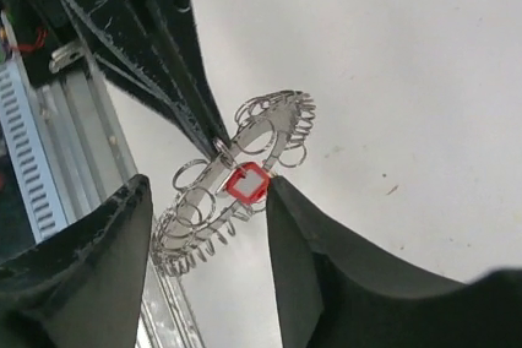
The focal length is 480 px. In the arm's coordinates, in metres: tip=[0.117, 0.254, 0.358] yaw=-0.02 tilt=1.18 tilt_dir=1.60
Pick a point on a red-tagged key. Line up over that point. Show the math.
Red-tagged key: at (249, 183)
Going straight down, the gripper lands at: (251, 247)
Offset right in the image ≈ 0.009 m
Offset up in the image ≈ 0.018 m
Image right, in the arm's axes = (cos(yaw), sin(yaw)) = (cos(-0.02), sin(-0.02)) = (1.000, -0.020)
Image up, in the arm's axes = (-sin(yaw), cos(yaw)) = (0.020, 1.000)
Move = offset right * image right + offset up * image up = 0.009 * (1.000, -0.020) + 0.018 * (0.020, 1.000) = (0.009, 0.018) m
Target = tip + move = (0.117, 0.254) + (0.009, 0.018) = (0.126, 0.272) m
Distance to move = sqrt(0.009^2 + 0.018^2) = 0.02012 m
Already lined up (within 0.02 m)? 0.02012 >= 0.02, so no
